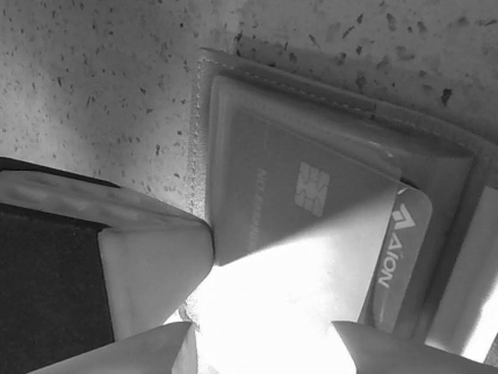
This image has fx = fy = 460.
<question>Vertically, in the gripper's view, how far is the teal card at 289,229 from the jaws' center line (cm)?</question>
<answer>Up by 1.0 cm.</answer>
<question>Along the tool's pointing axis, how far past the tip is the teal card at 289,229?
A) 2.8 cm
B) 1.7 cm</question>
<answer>A</answer>
